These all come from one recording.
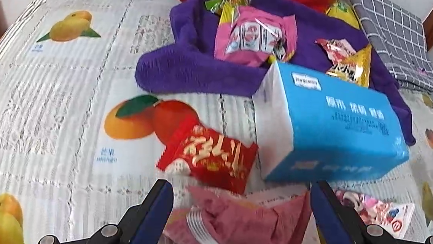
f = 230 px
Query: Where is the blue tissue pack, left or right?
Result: right
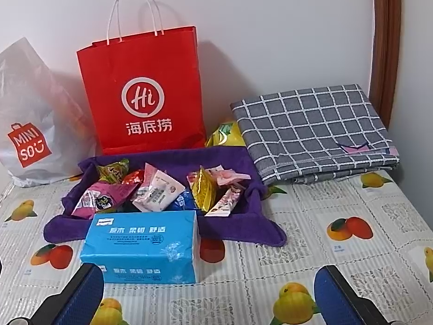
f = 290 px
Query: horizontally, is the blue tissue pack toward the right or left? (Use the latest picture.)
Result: left
